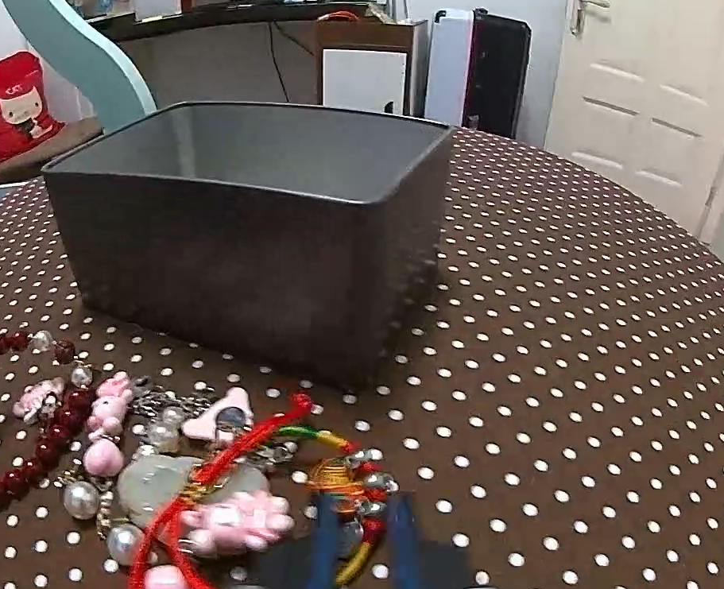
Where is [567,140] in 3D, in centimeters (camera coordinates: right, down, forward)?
(87.4, -69.9, 193.3)

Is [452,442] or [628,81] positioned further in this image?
[628,81]

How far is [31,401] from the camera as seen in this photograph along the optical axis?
0.487ft

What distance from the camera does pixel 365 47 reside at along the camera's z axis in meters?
1.423

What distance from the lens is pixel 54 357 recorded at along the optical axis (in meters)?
0.176

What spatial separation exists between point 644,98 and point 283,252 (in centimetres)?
215.6

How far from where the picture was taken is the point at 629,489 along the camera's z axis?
13.3 centimetres

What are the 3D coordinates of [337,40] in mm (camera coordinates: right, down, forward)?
(-75, -817, 1417)

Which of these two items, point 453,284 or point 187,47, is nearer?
point 453,284

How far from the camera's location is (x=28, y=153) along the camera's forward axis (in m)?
1.443

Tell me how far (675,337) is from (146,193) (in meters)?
0.231

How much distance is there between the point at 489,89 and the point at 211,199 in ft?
5.404

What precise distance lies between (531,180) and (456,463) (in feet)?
0.846

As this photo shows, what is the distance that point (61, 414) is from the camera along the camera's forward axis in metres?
0.143

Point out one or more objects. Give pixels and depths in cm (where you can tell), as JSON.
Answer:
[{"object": "dark grey box", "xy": [251, 230], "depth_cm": 14.4}, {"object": "round table", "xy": [599, 424], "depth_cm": 15.5}, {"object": "red string", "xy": [158, 528]}]

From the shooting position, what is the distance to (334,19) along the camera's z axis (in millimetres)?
1403

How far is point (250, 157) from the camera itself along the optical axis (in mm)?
241

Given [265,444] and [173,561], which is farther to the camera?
[265,444]
